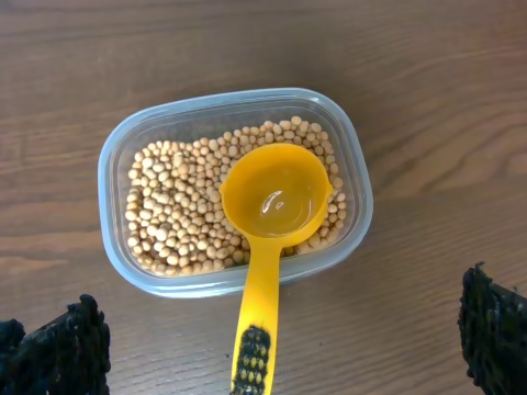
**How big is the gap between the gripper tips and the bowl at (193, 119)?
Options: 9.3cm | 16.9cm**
16.9cm

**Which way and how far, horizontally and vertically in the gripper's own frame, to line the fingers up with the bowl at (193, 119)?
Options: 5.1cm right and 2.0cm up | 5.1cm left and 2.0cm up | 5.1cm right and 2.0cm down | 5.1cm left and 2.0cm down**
5.1cm left and 2.0cm up

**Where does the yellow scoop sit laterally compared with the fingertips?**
0.4cm right

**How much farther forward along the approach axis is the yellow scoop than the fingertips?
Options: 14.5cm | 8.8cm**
14.5cm

